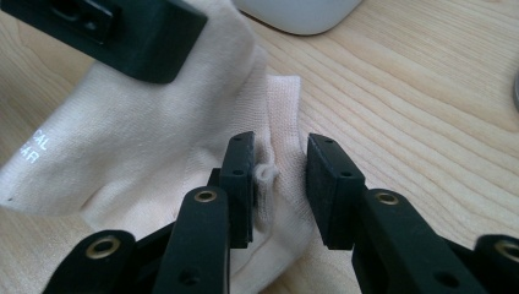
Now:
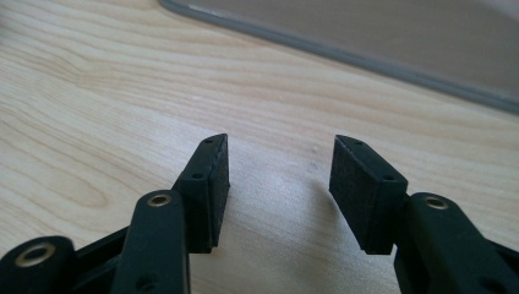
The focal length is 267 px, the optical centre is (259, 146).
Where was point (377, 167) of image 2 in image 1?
on the gripper
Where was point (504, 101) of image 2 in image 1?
out of view
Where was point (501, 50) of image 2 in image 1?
out of view
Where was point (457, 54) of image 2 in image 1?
out of view
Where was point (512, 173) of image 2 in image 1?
out of view
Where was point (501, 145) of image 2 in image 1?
out of view
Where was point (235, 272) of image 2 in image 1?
out of view
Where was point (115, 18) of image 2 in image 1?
[476, 139]
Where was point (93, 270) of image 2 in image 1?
on the gripper
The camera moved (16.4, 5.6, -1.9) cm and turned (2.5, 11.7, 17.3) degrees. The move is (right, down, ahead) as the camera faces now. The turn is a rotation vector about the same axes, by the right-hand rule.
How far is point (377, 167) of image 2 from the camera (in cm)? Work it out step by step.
Same point in image 1: it moves with the camera, so can't triangulate
Estimated depth ≈ 7.4 cm
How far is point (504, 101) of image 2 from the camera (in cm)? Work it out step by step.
Same point in image 1: out of view, so can't triangulate
Estimated depth ≈ 14.0 cm
